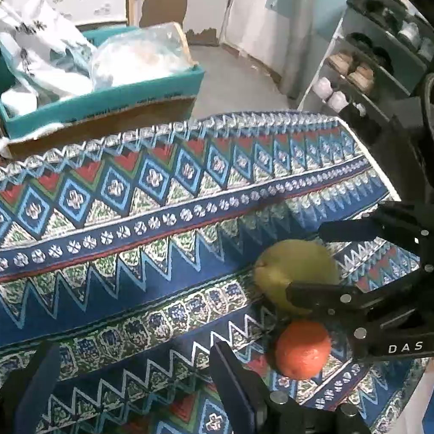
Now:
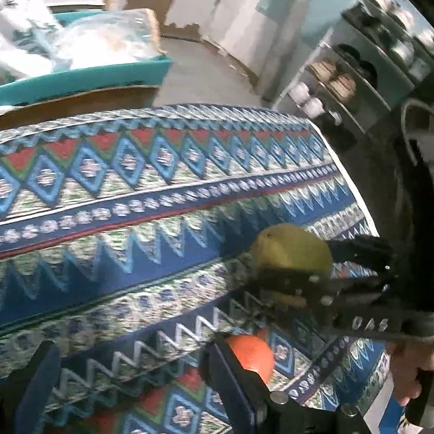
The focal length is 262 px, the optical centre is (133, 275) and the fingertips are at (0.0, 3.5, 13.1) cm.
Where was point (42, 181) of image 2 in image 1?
[113, 192]
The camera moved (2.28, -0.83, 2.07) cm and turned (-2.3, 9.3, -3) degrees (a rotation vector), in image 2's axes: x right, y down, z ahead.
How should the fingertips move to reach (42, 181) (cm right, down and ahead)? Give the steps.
Match in image 1: (113, 192)
Lens distortion: too large to triangulate
Estimated depth: about 18.7 cm
Right of the camera: about -7.1 cm
Down from the camera: about -7.4 cm
Offset = (right, down, depth) - fingertips = (-7.1, -7.4, 18.7) - (0.0, 3.5, 13.1) = (-7.1, -10.9, 5.6) cm
Between the fingers? no
